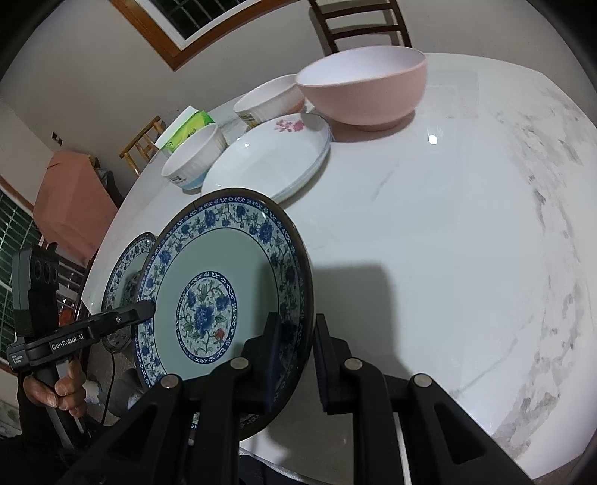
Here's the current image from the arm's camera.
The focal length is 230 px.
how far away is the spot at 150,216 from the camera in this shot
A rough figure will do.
The spot at 150,216 lies at roughly 39 cm from the camera.
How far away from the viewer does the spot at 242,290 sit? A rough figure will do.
The spot at 242,290 has a depth from the camera of 15 cm.
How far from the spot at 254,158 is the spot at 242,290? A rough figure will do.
Measured point to point, the spot at 242,290 and the spot at 254,158 are 21 cm apart.
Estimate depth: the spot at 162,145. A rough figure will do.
The spot at 162,145 is at a depth of 42 cm.
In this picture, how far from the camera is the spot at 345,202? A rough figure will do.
The estimated depth of the spot at 345,202 from the camera is 19 cm.
